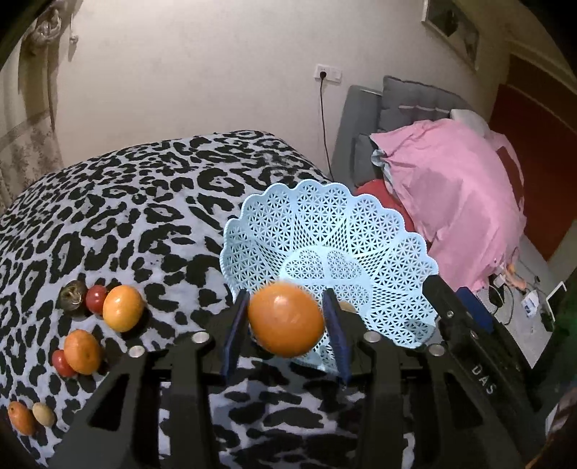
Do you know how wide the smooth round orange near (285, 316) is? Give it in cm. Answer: 3.3 centimetres
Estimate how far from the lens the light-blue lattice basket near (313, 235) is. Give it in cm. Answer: 26.9 centimetres
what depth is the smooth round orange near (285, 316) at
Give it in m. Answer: 0.092 metres
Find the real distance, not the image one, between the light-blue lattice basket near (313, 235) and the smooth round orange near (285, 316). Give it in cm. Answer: 18.4 centimetres
